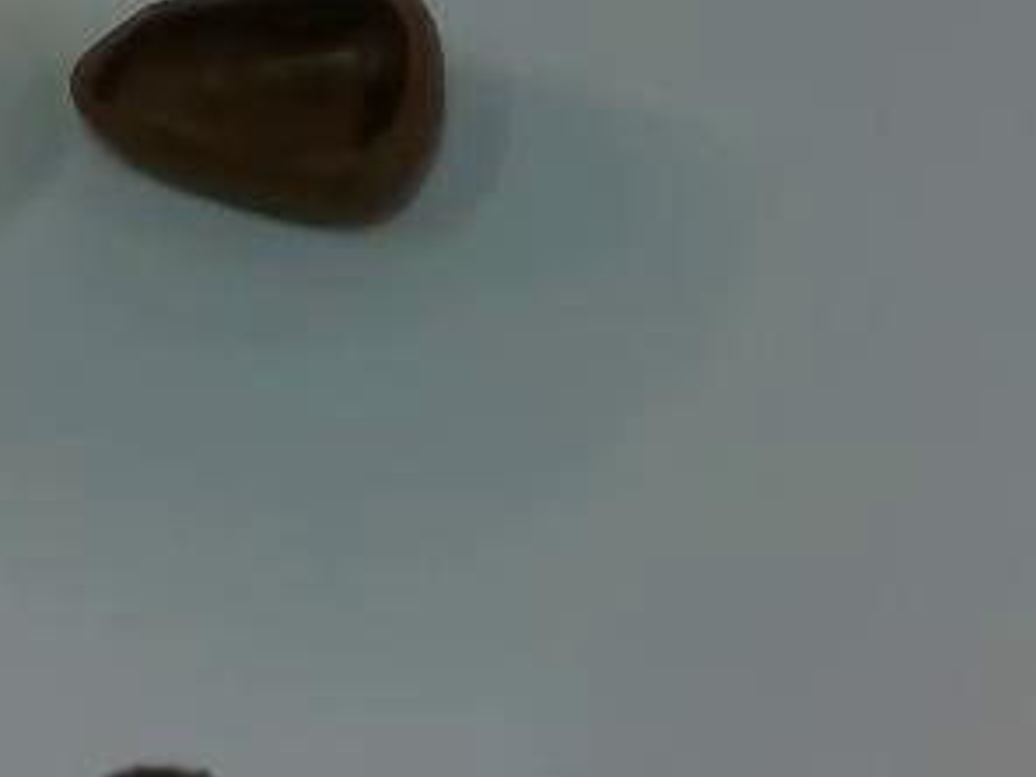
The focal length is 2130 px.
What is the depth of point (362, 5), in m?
0.551
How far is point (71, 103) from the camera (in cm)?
56.6
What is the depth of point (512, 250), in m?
0.525
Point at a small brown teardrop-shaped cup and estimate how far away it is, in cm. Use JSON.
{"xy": [281, 99], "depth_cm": 55.2}
